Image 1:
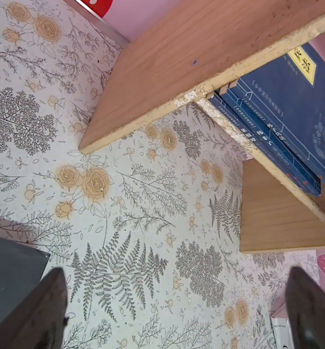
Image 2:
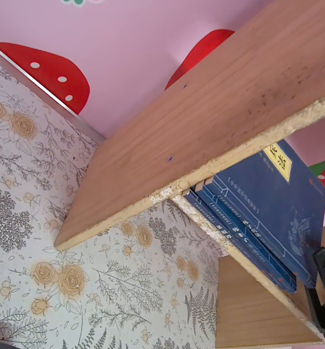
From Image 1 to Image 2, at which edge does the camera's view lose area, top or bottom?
bottom

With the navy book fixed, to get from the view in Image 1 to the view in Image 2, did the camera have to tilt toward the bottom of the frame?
no

